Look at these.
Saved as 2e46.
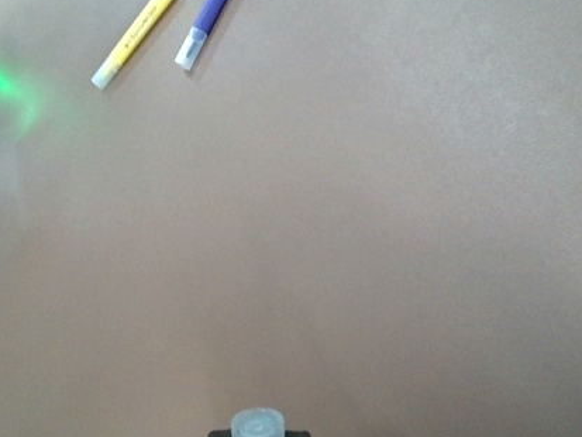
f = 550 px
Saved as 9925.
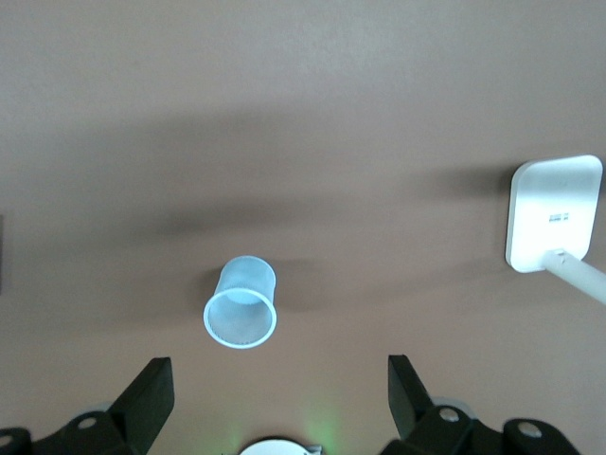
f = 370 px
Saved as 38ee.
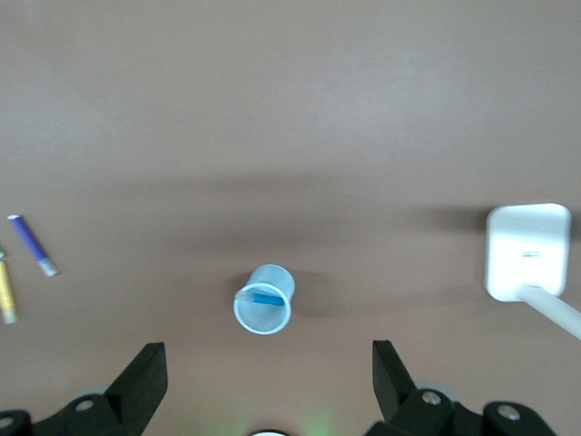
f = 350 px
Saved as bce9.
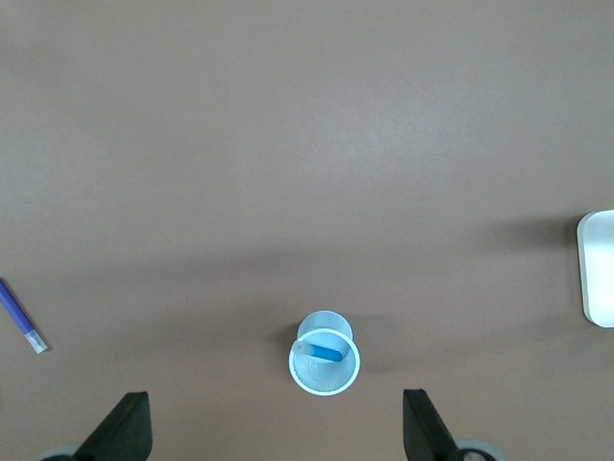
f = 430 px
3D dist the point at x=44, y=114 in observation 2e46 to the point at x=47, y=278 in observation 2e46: 24.7 centimeters
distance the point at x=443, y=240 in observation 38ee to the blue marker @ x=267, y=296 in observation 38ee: 32.1 centimeters
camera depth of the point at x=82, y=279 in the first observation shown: 50.6 centimeters
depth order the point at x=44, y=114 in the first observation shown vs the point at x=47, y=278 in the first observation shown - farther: the point at x=44, y=114 in the first observation shown
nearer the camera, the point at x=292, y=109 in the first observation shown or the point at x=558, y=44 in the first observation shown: the point at x=558, y=44 in the first observation shown
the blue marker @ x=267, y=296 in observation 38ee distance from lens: 61.1 centimeters
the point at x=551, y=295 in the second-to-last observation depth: 54.0 centimeters
